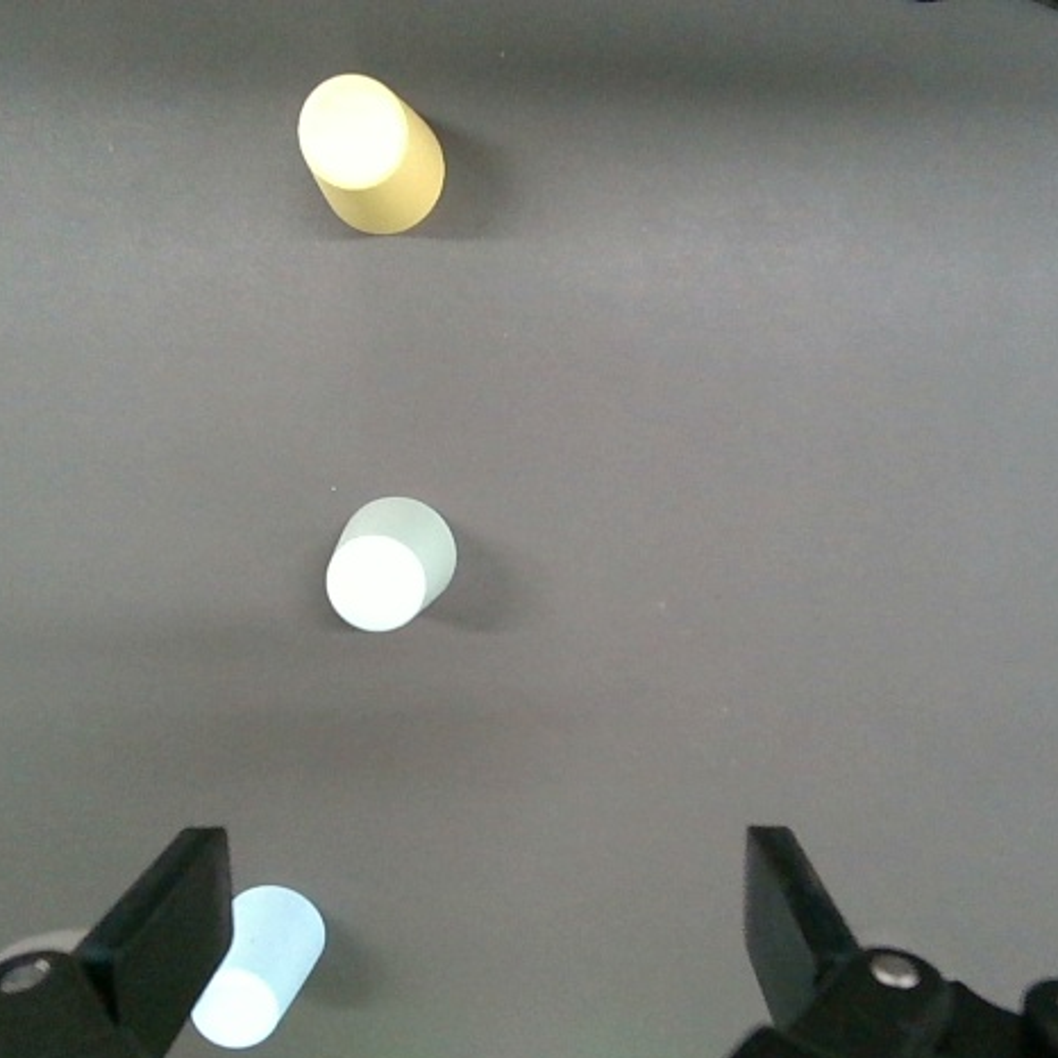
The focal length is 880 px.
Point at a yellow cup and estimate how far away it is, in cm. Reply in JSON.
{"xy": [368, 153], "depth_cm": 45.2}
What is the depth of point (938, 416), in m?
0.56
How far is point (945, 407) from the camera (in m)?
0.56
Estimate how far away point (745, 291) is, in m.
0.55
